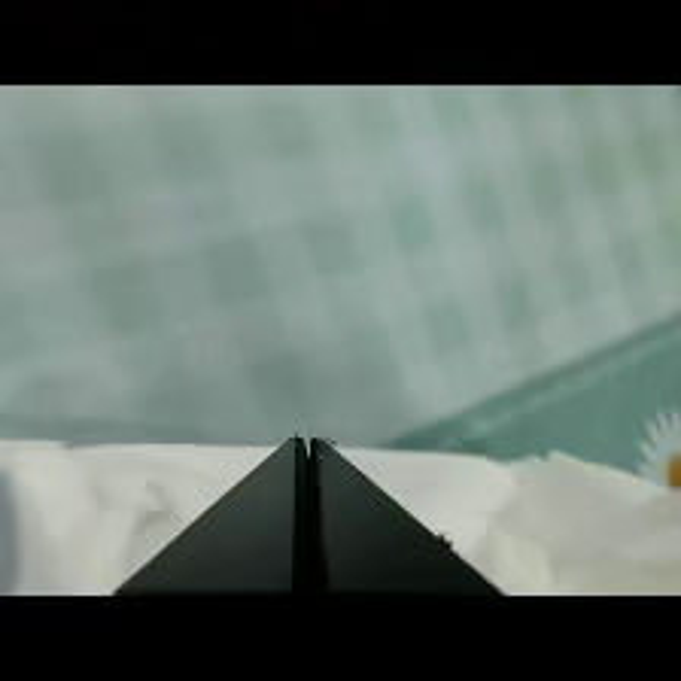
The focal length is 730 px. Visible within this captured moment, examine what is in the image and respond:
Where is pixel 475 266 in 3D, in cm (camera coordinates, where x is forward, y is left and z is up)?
(57.0, -12.3, 6.7)

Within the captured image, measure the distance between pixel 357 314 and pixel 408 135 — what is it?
145mm

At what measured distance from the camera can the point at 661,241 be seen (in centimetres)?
68.9

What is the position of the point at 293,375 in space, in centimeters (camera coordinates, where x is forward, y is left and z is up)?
(48.3, 1.6, -1.5)

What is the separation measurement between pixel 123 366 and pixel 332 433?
14.9 centimetres

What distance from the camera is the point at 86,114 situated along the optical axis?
42.0 centimetres

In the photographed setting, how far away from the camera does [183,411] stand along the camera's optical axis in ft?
1.456

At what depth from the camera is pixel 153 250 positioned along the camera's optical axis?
0.439 m

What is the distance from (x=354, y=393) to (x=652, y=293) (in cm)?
34.2

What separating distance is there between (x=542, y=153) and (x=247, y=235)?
0.958ft

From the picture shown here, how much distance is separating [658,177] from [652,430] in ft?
0.789

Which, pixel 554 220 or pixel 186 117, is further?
pixel 554 220

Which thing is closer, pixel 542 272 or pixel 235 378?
pixel 235 378

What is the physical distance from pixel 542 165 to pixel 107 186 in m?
0.371

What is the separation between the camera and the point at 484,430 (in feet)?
1.846

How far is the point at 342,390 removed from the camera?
0.501 meters

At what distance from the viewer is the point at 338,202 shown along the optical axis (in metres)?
0.509

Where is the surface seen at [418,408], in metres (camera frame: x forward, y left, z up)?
(0.532, -0.073, -0.041)

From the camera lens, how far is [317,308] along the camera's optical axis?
1.625 feet

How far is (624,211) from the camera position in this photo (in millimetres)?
666

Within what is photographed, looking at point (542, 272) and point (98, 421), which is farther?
point (542, 272)
